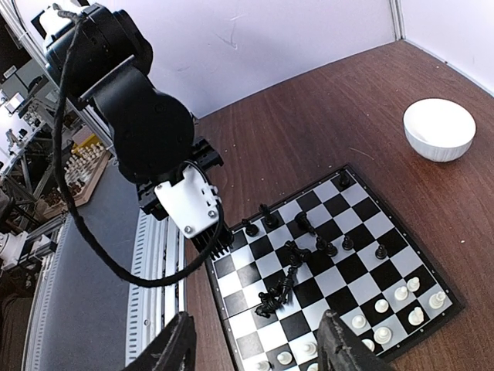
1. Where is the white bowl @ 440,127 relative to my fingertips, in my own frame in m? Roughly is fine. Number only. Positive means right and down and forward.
0.32, -0.03, 0.31
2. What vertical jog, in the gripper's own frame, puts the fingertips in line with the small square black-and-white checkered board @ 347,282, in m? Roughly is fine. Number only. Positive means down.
0.14
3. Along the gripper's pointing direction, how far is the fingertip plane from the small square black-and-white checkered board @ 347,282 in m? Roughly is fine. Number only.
0.16
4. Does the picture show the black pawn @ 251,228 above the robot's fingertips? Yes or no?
Yes.
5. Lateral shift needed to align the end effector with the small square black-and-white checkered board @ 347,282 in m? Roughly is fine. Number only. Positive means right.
0.12
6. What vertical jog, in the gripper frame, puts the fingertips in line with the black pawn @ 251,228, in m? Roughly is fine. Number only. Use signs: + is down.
0.13
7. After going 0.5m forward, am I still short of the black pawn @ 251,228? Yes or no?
No.
